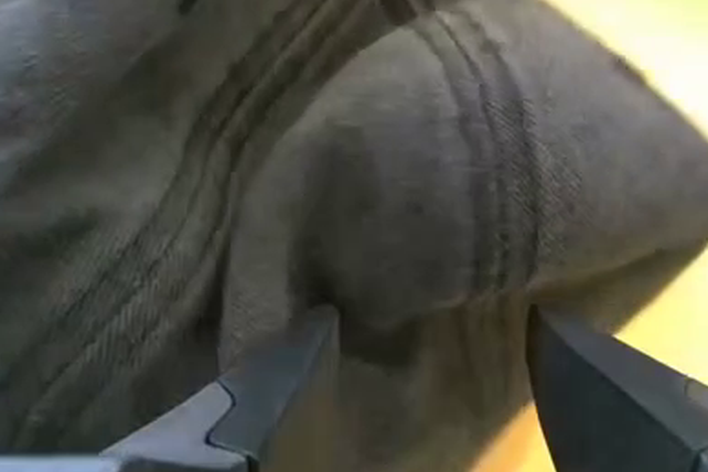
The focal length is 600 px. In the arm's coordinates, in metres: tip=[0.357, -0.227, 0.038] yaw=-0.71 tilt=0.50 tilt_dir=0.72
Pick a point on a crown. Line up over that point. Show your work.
Crown: pixel (436, 183)
Spot straight below the gripper: (440, 339)
Error right in the picture ≈ -0.003 m
Error up in the picture ≈ 0.026 m
Picture right, in the arm's axes = (cos(yaw), sin(yaw)) = (cos(-0.71), sin(-0.71)) = (0.758, -0.652)
Picture up, in the arm's axes = (-sin(yaw), cos(yaw)) = (0.652, 0.758)
Move = error right · picture right + error up · picture up = -0.003 · (0.758, -0.652) + 0.026 · (0.652, 0.758) = (0.015, 0.022) m
Goal = tip + move = (0.357, -0.227) + (0.015, 0.022) = (0.372, -0.205) m
Distance to move = √(0.015² + 0.022²) = 0.027 m
Lined up before moving (within 0.02 m)? 0.027 ≥ 0.02, so no
